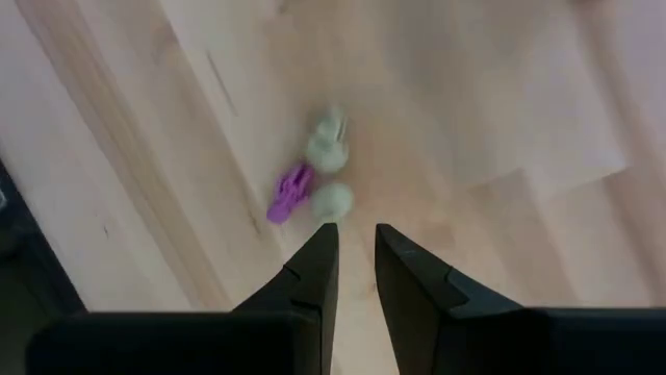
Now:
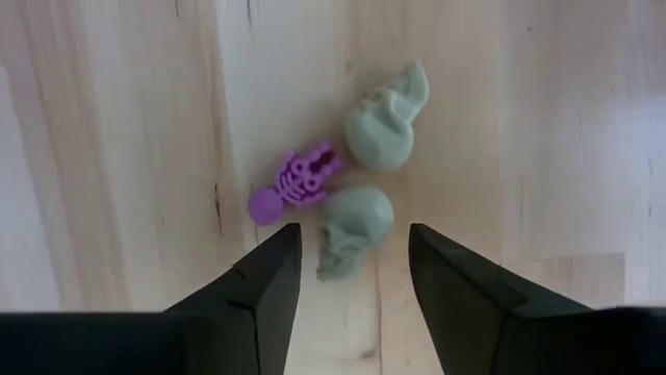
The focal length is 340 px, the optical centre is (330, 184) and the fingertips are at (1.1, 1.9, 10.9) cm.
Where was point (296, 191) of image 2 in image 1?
[291, 199]
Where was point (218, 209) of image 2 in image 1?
[254, 224]
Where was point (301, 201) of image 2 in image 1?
[296, 204]
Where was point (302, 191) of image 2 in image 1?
[294, 198]
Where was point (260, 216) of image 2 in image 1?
[277, 219]
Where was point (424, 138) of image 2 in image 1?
[355, 145]
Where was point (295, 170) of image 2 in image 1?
[286, 187]
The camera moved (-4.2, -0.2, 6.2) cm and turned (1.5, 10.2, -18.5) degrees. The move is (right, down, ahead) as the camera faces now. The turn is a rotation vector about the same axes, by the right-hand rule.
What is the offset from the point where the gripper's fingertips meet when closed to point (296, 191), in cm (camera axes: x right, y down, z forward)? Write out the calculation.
Same point in image 1: (291, 199)
Lens distortion: small
Without the rotation = (291, 199) rotated by (-1.5, -10.2, 18.5) degrees = (224, 185)
Disparity in x = 224 - 296 = -72 px
Pixels from centre = 224 - 330 = -106 px
Depth = (focal length * move right - pixels from centre * move ahead) / disparity = (340 * (-4.2) - (-106) * 6.2) / (-72) = (-1428 - (-657.2)) / (-72) = -770.8 / (-72) = 10.7 cm
Right of the camera = (x - centre x) * depth / focal length = (296 - 330) * 10.7 / 340 = -1.1 cm
Down from the camera = (y - centre y) * depth / focal length = (191 - 184) * 10.7 / 340 = 0.2 cm
Offset = (right, down, depth) - fingertips = (-1.1, 0.2, 10.7) - (1.1, 1.9, 10.9) = (-2.2, -1.7, -0.2) cm
Between the fingers? maybe
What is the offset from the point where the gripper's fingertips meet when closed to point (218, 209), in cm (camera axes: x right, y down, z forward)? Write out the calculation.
Same point in image 1: (254, 224)
Lens distortion: small
Without the rotation = (254, 224) rotated by (-1.5, -10.2, 18.5) degrees = (177, 198)
Disparity in x = 177 - 218 = -41 px
Pixels from centre = 177 - 330 = -153 px
Depth = (focal length * move right - pixels from centre * move ahead) / disparity = (340 * (-4.2) - (-153) * 6.2) / (-41) = (-1428 - (-948.6)) / (-41) = -479.4 / (-41) = 11.7 cm
Right of the camera = (x - centre x) * depth / focal length = (218 - 330) * 11.7 / 340 = -3.9 cm
Down from the camera = (y - centre y) * depth / focal length = (209 - 184) * 11.7 / 340 = 0.9 cm
Offset = (right, down, depth) - fingertips = (-3.9, 0.9, 11.7) - (1.1, 1.9, 10.9) = (-5.0, -1.0, 0.8) cm
Between the fingers? maybe
